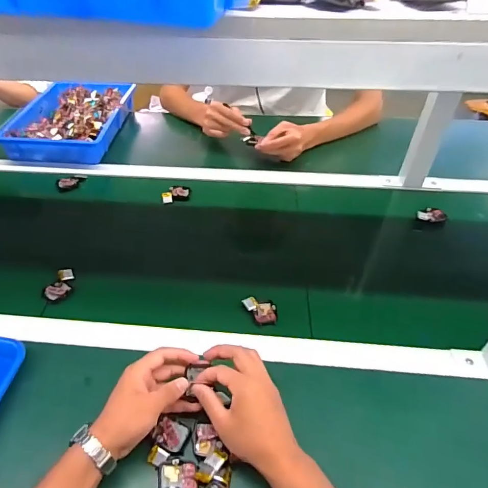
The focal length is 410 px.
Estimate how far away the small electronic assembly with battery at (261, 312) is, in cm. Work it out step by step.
Opposite edges: (243, 306), (276, 306)
Actual size ≈ 5.1 cm
Size in pixels = 276 - 243 = 33 px
Distance from the camera = focal length · actual size / size in pixels = 410 · 5.1 / 33 = 63.4 cm
